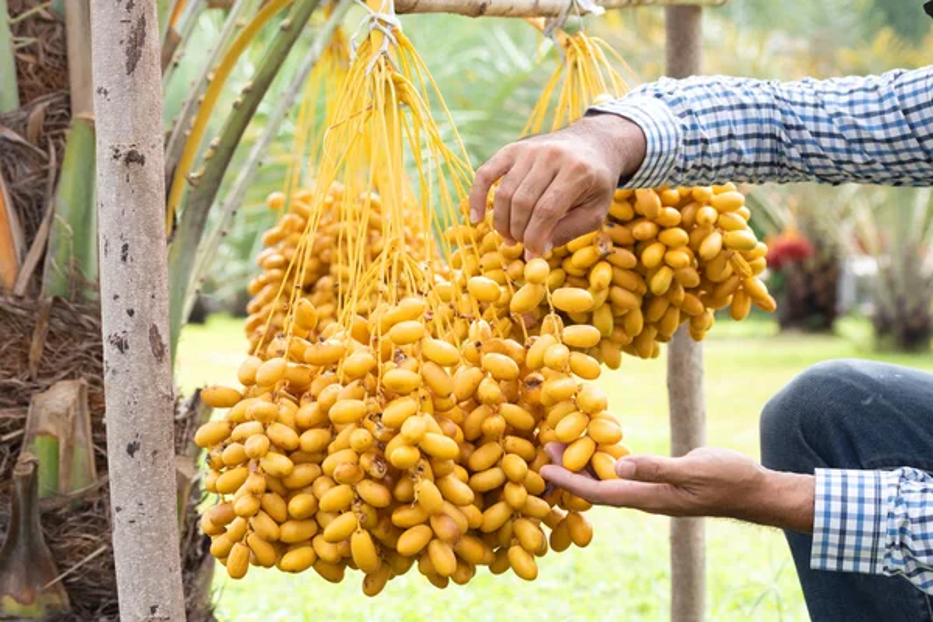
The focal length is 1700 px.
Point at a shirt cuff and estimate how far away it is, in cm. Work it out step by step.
Position in the image: (851, 520)
Opposite edges: (843, 571), (857, 471)
Size in the image = sqrt((857 - 843)**2 + (571 - 471)**2) = 101 px
Real size ~ 8.5 cm
Depth = focal length * real size / size in the image = 1700 * 8.5 / 101 = 143.1 cm
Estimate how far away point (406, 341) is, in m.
1.291
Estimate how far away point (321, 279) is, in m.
1.689
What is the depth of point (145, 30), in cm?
127.7
